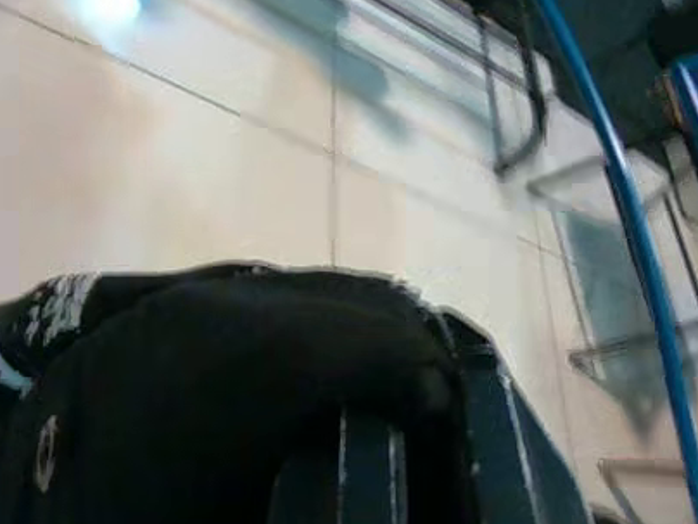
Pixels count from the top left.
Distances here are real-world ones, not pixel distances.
line length the point at (301, 407) to the point at (185, 225) - 87 cm
z offset the point at (185, 225) from the point at (213, 395) - 84 cm
the point at (228, 421) camera depth - 9 cm
the point at (394, 332) depth (from camera) - 9 cm
Euclidean the point at (125, 208)–the point at (394, 332) - 85 cm
depth margin the point at (125, 208) over the point at (301, 407) - 80 cm
depth of the point at (503, 495) - 7 cm
distance from the point at (228, 421) to the point at (503, 495) - 3 cm
